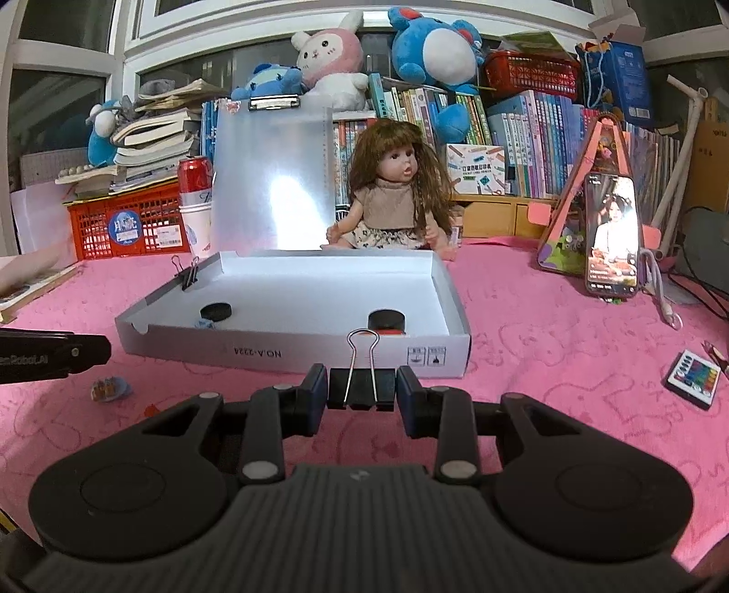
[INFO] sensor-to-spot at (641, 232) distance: 0.350 m
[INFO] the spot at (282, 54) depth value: 0.718 m
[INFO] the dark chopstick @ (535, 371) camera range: No dark chopstick in view
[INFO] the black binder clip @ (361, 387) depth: 0.130 m
